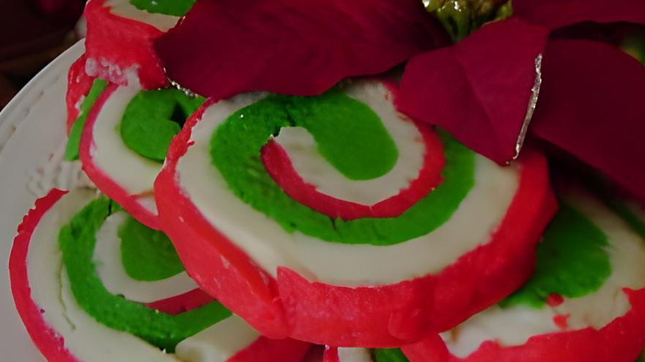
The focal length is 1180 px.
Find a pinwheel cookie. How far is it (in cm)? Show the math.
Pixel: (346, 216)
Endpoints: (155, 185), (532, 245)
Span in the image = √((532 - 155)² + (245 - 185)²) = 382 px
Real span ≈ 5.9 cm
Distance from the camera = focal length · real span / span in the image = 1180 · 5.9 / 382 = 18.2 cm
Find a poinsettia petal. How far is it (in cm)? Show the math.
Pixel: (290, 43)
Endpoints: (157, 53), (441, 33)
Span in the image = √((441 - 157)² + (53 - 33)²) = 285 px
Real span ≈ 4.7 cm
Distance from the camera = focal length · real span / span in the image = 1180 · 4.7 / 285 = 19.5 cm
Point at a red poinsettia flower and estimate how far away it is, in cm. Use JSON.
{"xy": [443, 73], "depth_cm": 19.1}
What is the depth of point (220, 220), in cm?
17.8
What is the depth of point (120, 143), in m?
0.22
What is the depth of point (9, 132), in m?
0.27
